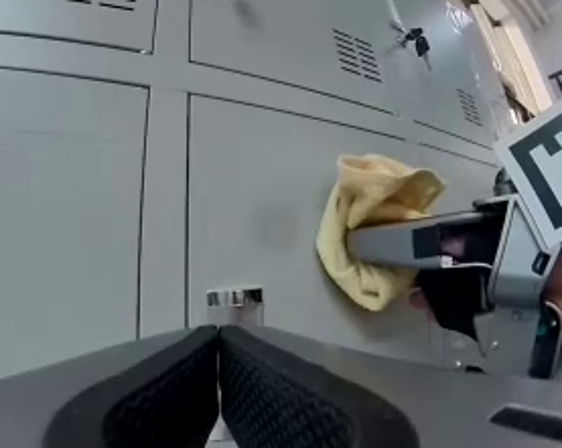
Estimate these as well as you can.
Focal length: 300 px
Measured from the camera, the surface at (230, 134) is 226 mm away.
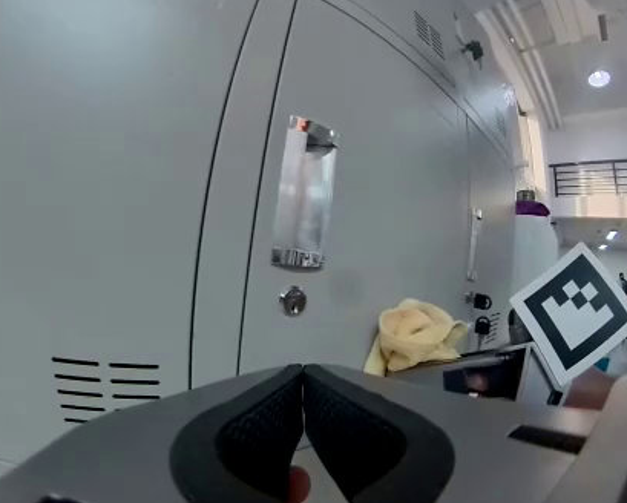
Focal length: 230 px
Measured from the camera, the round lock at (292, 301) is 158 mm away.
